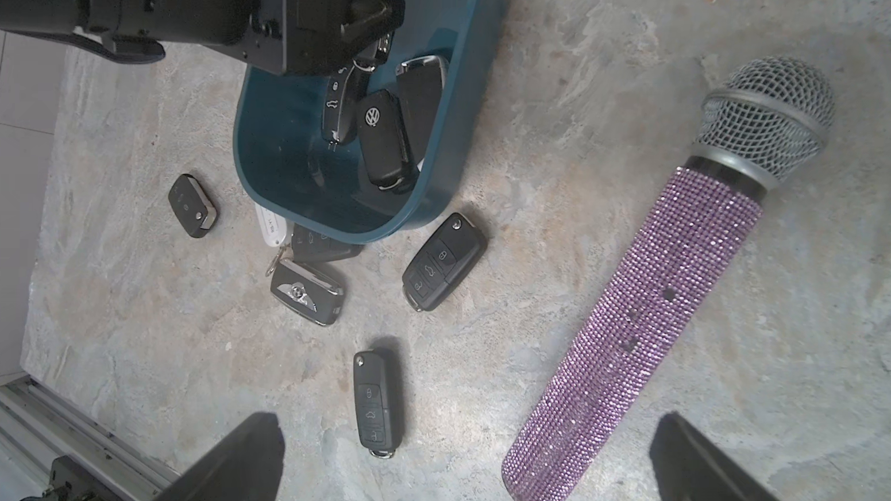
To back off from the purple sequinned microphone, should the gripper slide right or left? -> Left.
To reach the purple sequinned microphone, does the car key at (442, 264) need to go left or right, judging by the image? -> Right.
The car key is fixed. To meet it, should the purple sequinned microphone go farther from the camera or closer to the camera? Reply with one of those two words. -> Farther.
